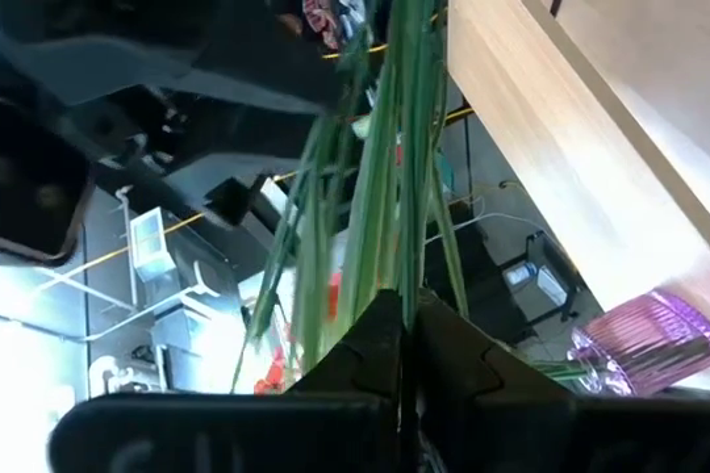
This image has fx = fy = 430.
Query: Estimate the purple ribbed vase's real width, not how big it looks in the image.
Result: 8.0 cm
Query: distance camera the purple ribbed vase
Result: 28.4 cm
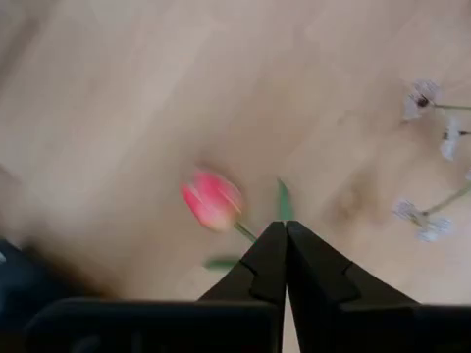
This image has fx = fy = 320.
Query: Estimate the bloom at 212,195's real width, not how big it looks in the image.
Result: 4.2 cm
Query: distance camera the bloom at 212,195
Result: 21.3 cm
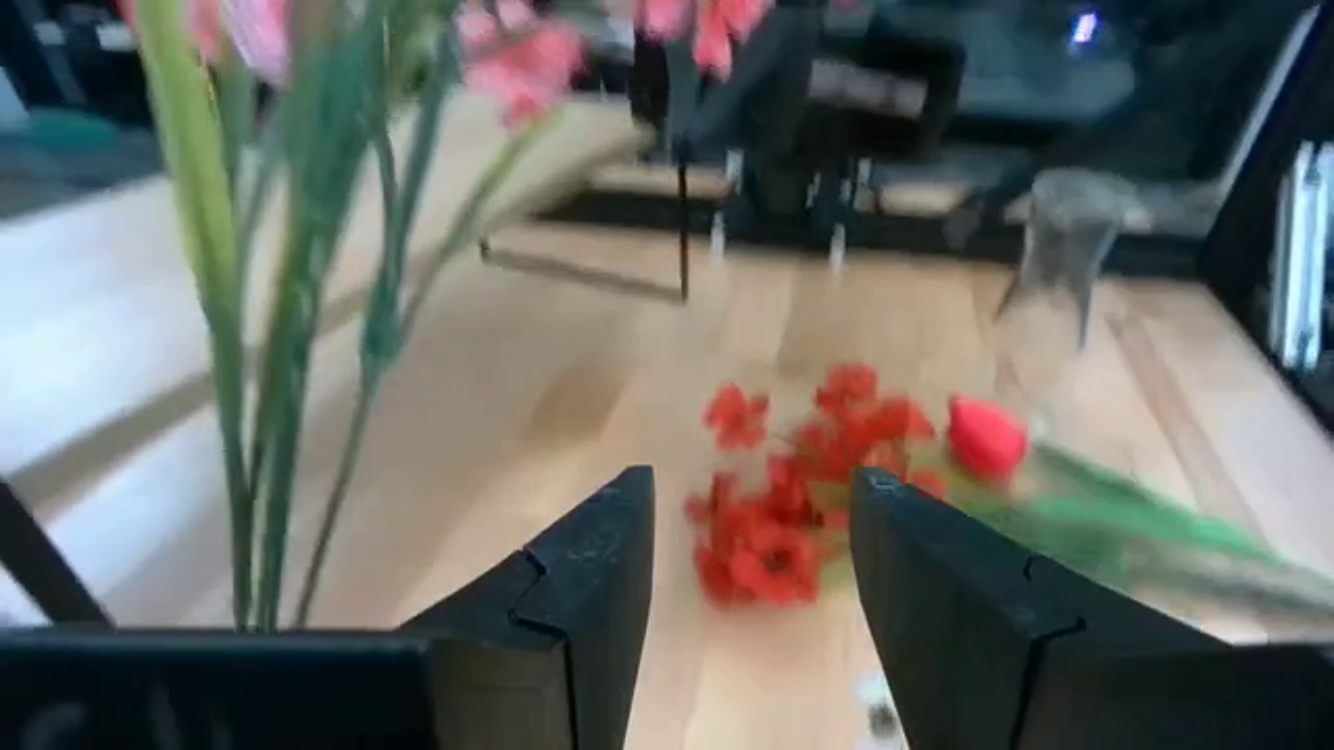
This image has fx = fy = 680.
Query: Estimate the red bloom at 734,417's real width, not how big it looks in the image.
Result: 3.2 cm
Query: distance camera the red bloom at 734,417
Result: 36.9 cm
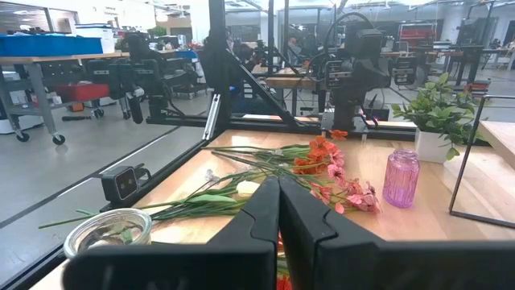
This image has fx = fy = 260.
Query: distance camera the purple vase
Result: 39.9 cm
